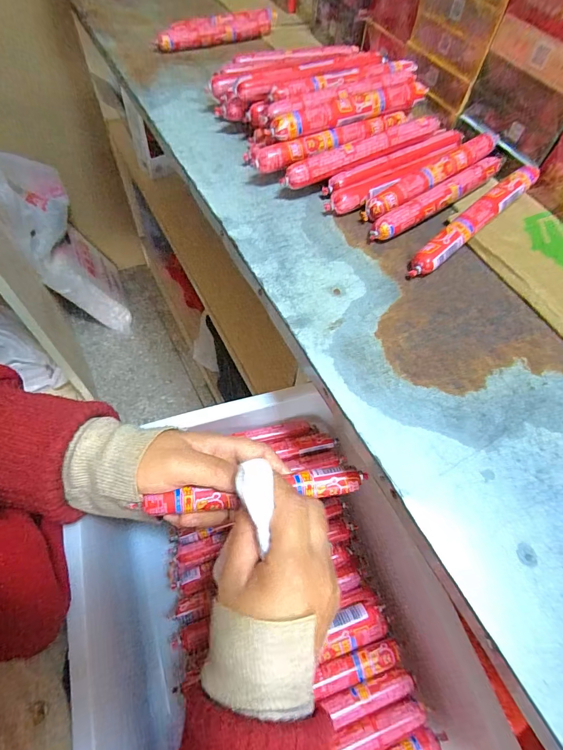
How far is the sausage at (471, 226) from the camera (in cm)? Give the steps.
Edge pixels: (407, 277), (533, 167)
Real span ≈ 13.7 cm
Span in pixels = √((533 - 407)² + (277 - 167)²) = 167 px
Focal length ≈ 390 px
Distance = focal length · real span / span in pixels = 390 · 13.7 / 167 = 32.0 cm
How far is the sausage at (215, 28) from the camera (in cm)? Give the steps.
Edge pixels: (155, 40), (274, 22)
Real span ≈ 15.5 cm
Span in pixels = √((274 - 155)² + (40 - 22)²) = 120 px
Distance = focal length · real span / span in pixels = 390 · 15.5 / 120 = 50.4 cm
